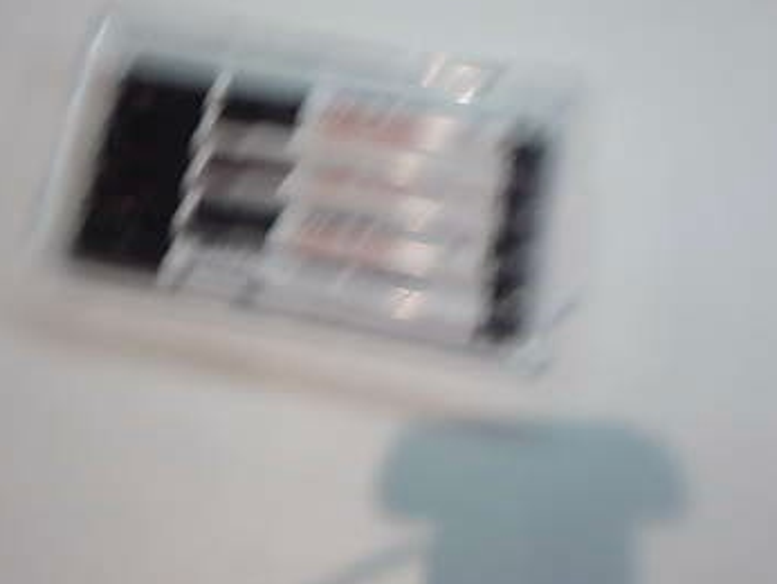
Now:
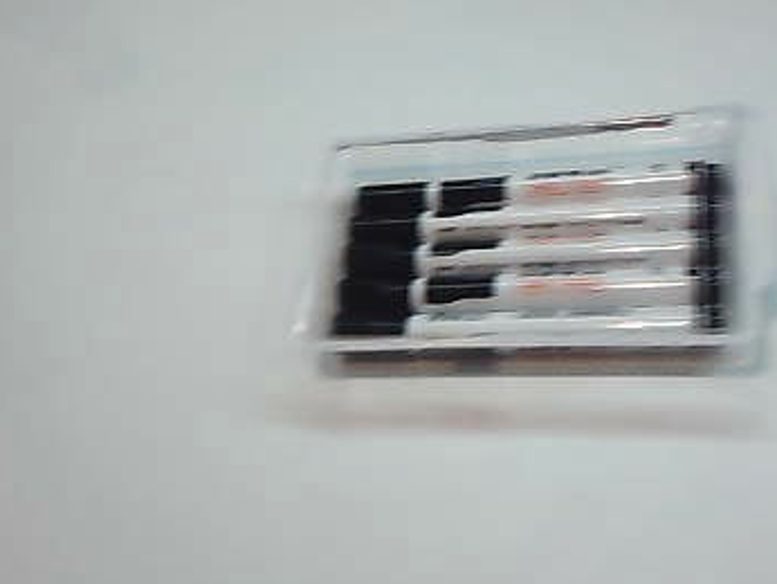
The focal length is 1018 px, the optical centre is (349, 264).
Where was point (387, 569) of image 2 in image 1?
[103, 535]
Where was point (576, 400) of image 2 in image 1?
[337, 375]
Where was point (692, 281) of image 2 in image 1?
[487, 272]
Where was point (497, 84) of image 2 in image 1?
out of view
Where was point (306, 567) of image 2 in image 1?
[12, 520]
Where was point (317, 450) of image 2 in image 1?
[42, 383]
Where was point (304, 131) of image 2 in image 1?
out of view
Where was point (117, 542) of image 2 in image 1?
out of view
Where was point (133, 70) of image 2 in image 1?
out of view
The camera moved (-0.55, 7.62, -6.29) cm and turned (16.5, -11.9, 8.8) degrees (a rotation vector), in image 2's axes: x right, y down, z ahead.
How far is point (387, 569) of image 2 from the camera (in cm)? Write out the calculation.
Same point in image 1: (103, 535)
Lens distortion: small
Corrected for the turn = (103, 535) rotated by (-16.5, 11.9, -8.8) degrees = (375, 896)
Shift in y = 896 - 569 = 327 px
Pixels from centre = 896 - 264 = 632 px
Depth = (focal length × move down - pixels from centre × move ahead) / shift = (1018 × 7.62 - 632 × (-6.29)) / 327 = (7757.16 - (-3975.28)) / 327 = 11732.44 / 327 = 35.9 cm
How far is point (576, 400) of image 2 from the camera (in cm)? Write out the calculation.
Same point in image 1: (337, 375)
Lens distortion: small
Corrected for the turn = (337, 375) rotated by (-16.5, 11.9, -8.8) degrees = (603, 680)
Shift in y = 680 - 400 = 280 px
Pixels from centre = 680 - 264 = 416 px
Depth = (focal length × move down - pixels from centre × move ahead) / shift = (1018 × 7.62 - 416 × (-6.29)) / 280 = (7757.16 - (-2616.64)) / 280 = 10373.8 / 280 = 37.0 cm
